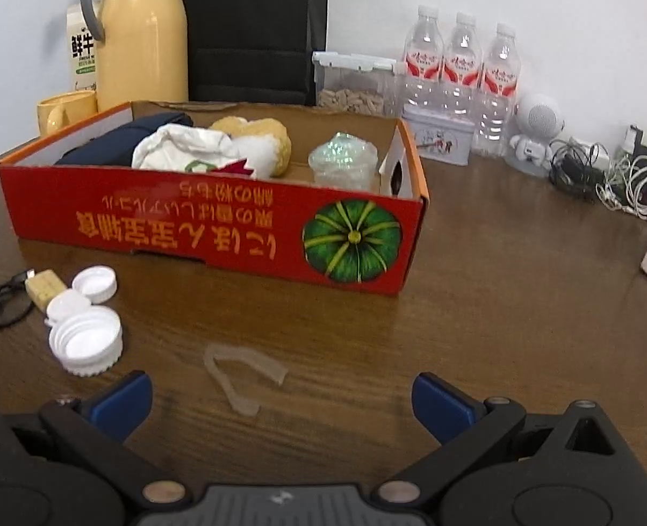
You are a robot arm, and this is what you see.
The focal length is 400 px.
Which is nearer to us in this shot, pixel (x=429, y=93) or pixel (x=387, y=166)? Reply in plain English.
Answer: Between pixel (x=429, y=93) and pixel (x=387, y=166), the one that comes first in depth is pixel (x=387, y=166).
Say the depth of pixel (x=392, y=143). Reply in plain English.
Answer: The camera is separated from pixel (x=392, y=143) by 418mm.
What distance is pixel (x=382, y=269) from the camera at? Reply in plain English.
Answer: In this image, the depth of pixel (x=382, y=269) is roughly 246mm.
